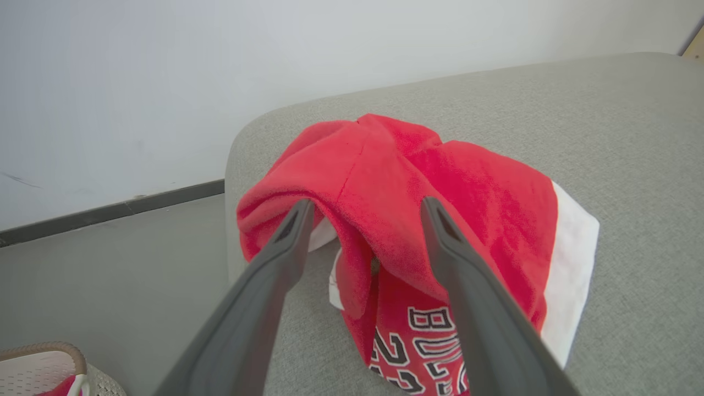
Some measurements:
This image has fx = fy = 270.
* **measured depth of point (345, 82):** 651 mm
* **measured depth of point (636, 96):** 372 mm
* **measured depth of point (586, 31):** 753 mm
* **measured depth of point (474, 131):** 301 mm
